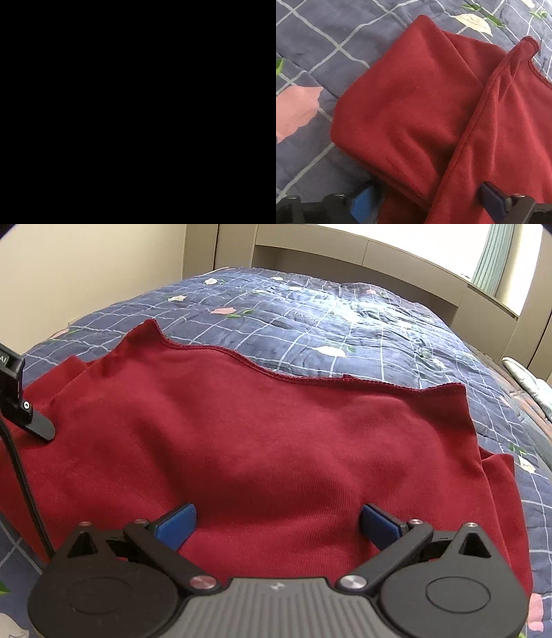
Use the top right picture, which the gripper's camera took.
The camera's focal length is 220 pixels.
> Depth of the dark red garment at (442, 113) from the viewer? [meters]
~0.17 m.
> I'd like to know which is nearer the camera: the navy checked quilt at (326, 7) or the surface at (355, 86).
The surface at (355, 86).
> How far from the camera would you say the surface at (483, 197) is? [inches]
~5 in.
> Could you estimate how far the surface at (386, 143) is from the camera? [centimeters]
~14 cm.
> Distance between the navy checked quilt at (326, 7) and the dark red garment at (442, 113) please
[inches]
~6 in.
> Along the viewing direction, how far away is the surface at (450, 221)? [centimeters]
~13 cm.
